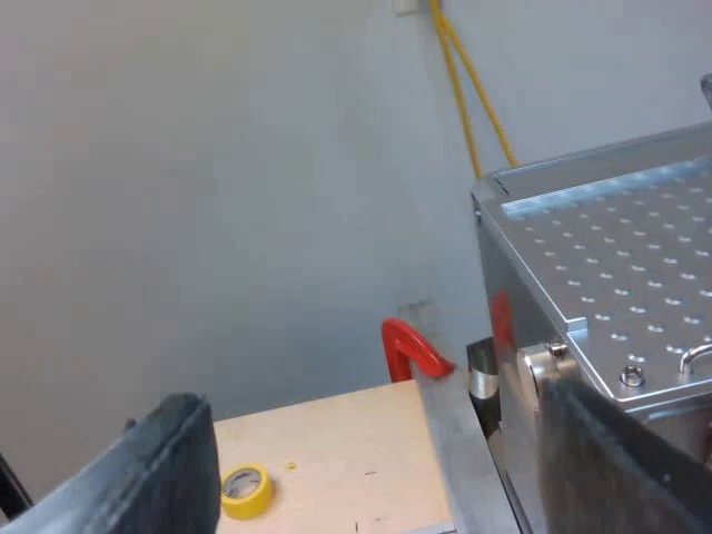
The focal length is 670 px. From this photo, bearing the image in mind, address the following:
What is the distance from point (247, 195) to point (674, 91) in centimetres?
49.4

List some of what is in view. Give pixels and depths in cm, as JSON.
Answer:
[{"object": "yellow tape roll", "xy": [248, 490], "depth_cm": 69.2}]

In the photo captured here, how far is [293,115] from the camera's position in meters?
0.727

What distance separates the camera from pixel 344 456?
73.8 cm

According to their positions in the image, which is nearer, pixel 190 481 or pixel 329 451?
pixel 190 481

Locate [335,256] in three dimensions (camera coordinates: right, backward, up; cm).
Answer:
(-3.6, -81.6, 3.3)

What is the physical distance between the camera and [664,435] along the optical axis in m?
0.284

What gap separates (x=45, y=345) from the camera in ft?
2.729

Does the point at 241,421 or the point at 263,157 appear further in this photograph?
the point at 241,421

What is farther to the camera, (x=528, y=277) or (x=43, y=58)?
(x=43, y=58)

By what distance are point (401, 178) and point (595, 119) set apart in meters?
0.229

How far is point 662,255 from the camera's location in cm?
36.1

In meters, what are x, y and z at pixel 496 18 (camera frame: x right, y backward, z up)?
(0.136, -0.703, 0.275)

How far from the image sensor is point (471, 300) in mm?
875

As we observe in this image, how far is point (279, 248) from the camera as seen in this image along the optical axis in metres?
0.802

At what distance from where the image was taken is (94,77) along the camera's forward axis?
2.248 ft

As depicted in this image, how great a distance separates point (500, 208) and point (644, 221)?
0.295 feet

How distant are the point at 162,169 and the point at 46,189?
12.7 centimetres
